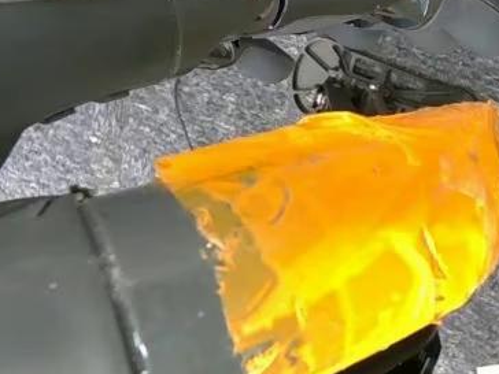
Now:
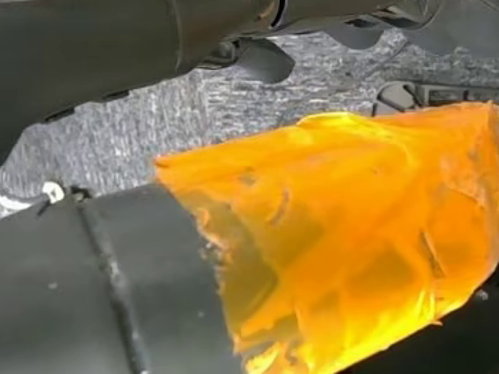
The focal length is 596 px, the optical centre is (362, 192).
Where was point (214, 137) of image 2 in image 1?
hidden
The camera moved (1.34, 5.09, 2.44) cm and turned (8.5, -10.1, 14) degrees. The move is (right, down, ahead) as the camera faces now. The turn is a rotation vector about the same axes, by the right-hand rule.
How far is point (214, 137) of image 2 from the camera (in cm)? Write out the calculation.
Same point in image 1: hidden, so can't triangulate
Depth ~ 81.3 cm
